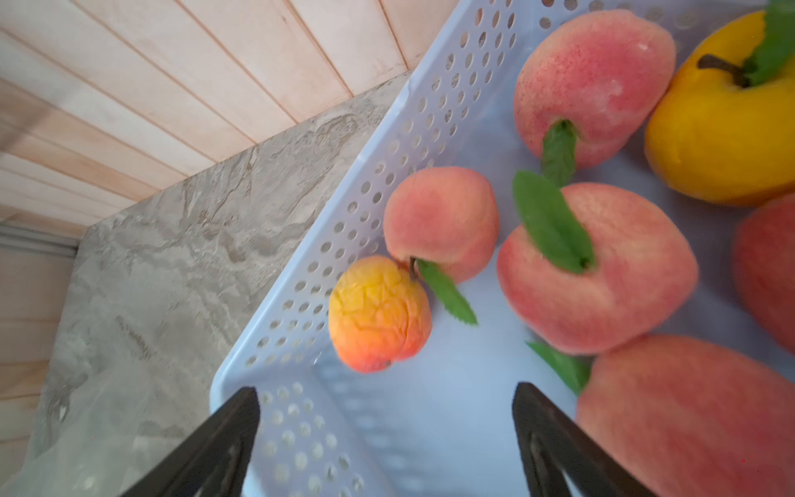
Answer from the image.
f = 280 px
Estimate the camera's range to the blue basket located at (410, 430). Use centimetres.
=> 19.7 centimetres.
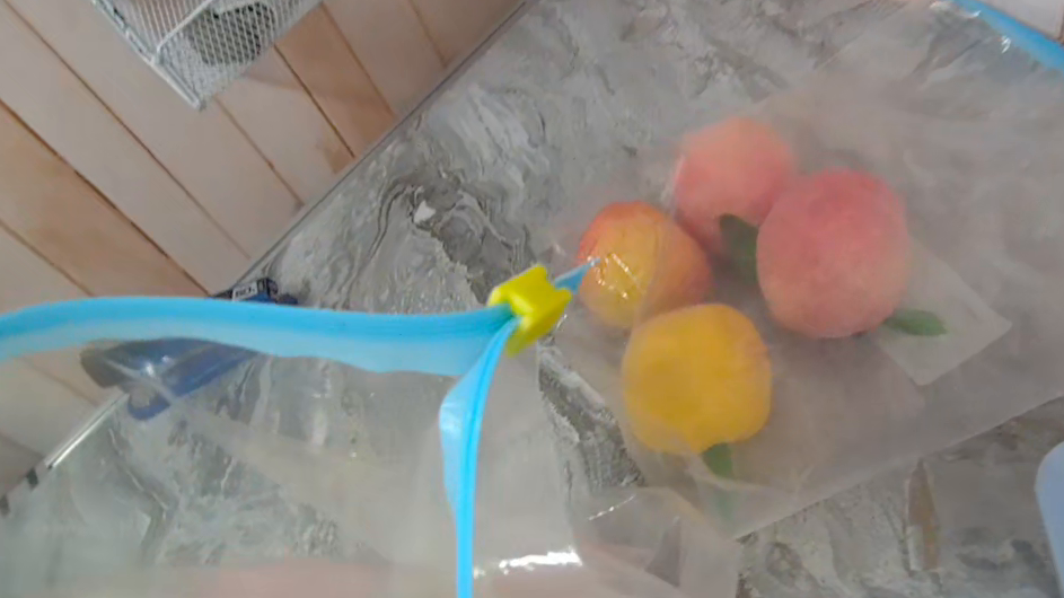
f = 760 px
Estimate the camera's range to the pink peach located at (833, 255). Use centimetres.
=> 36.5 centimetres.
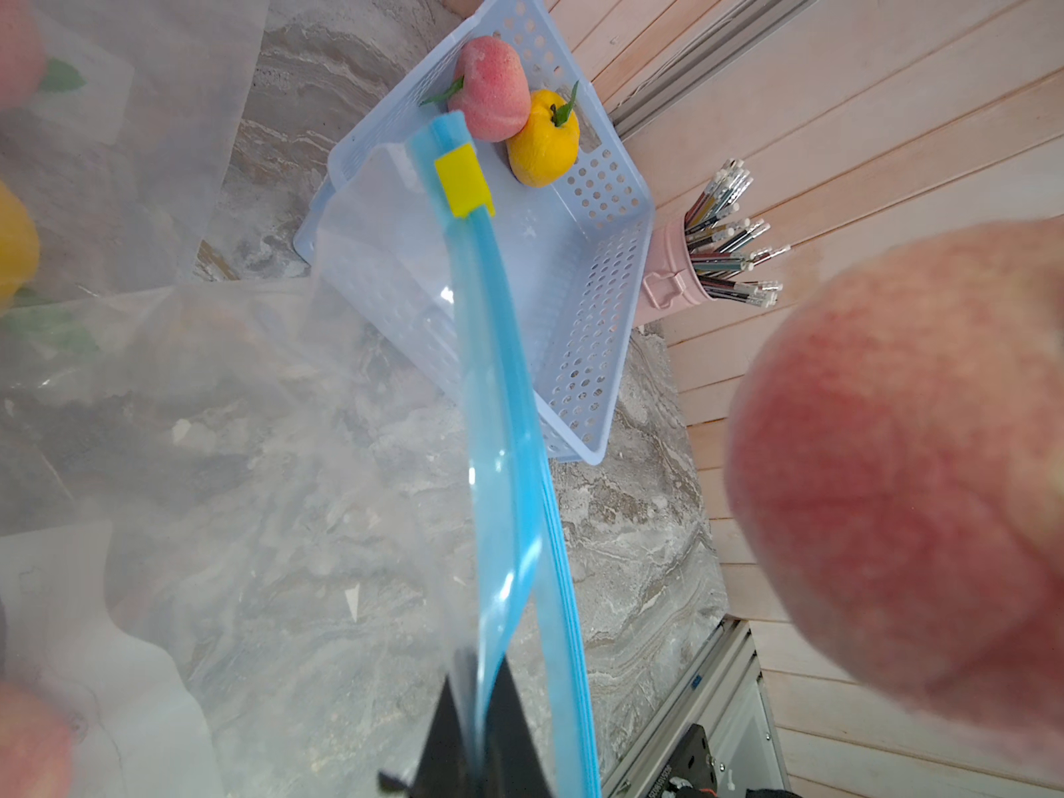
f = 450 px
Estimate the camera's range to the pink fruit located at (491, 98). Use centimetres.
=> 36.4 centimetres.
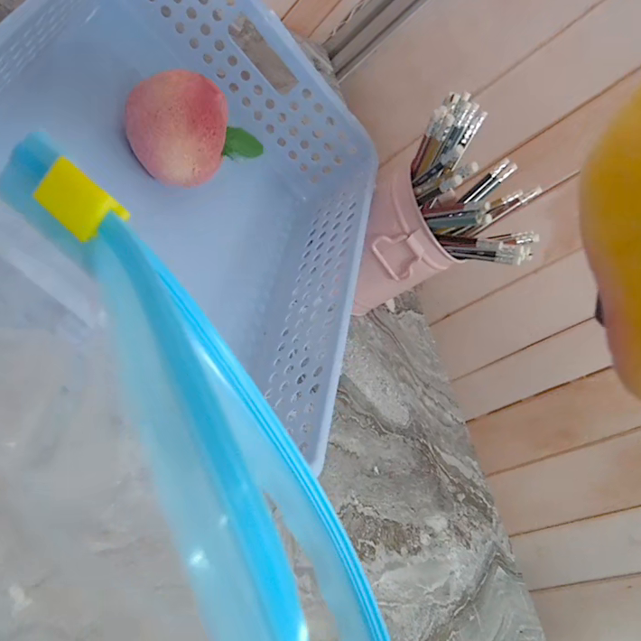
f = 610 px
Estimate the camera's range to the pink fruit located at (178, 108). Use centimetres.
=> 41.2 centimetres.
